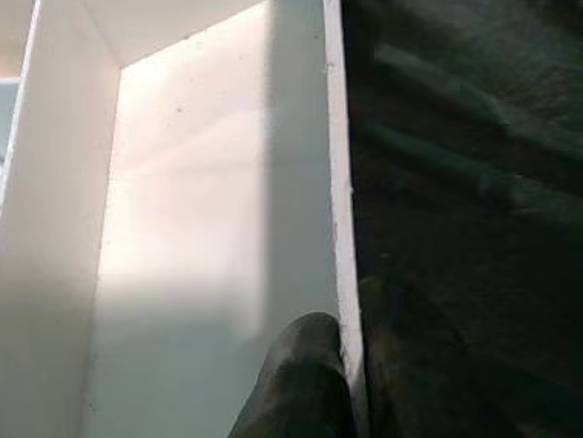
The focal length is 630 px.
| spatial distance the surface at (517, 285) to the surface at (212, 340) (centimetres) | 7.2 |
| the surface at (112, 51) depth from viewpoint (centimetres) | 20.7 |
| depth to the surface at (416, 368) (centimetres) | 6.9 |
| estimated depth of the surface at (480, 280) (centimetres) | 14.6 |
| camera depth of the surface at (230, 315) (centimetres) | 14.5 |
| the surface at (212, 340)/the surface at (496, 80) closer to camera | surface at (212, 340) |
